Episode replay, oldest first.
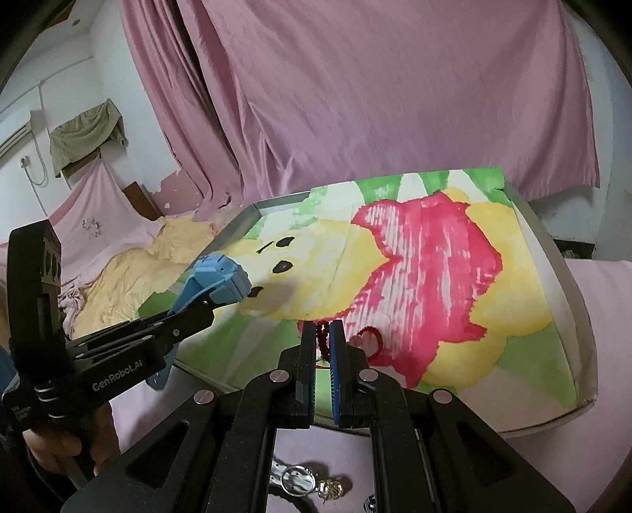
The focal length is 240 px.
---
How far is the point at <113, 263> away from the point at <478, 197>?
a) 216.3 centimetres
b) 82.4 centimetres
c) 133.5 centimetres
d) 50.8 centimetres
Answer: a
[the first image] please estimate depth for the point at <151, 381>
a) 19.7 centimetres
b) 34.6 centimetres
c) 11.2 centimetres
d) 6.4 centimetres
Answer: c
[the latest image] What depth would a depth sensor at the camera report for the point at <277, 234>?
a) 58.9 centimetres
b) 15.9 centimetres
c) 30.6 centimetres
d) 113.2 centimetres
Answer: c
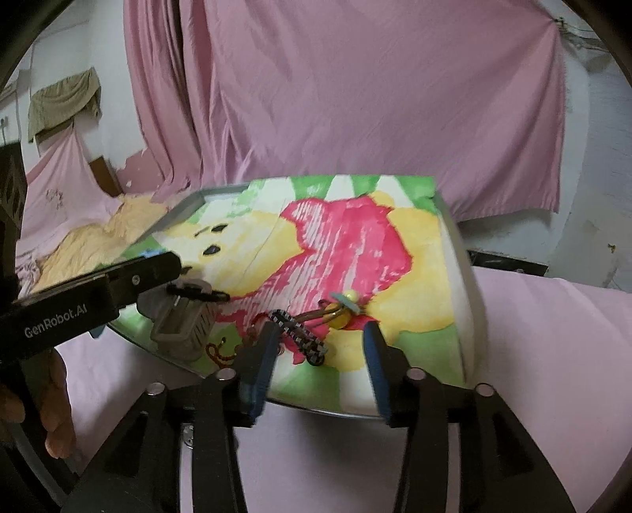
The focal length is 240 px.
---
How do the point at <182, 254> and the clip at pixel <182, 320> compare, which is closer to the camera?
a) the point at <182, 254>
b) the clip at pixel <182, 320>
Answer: b
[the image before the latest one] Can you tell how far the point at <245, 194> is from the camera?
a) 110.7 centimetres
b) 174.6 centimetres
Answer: a
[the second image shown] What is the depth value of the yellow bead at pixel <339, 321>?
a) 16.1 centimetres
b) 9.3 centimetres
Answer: a
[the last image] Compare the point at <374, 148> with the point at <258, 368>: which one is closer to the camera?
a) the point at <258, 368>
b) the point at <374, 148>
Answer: a
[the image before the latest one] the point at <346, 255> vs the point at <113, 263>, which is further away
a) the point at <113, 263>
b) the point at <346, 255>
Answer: a
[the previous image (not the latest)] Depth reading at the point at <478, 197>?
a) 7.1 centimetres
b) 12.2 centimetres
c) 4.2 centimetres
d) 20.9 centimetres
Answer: d
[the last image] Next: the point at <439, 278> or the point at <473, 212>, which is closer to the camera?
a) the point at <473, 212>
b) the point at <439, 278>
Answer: b
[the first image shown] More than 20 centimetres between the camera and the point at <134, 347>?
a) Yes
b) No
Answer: b
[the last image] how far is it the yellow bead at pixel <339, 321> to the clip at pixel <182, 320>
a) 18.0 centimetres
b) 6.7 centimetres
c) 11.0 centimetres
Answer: c
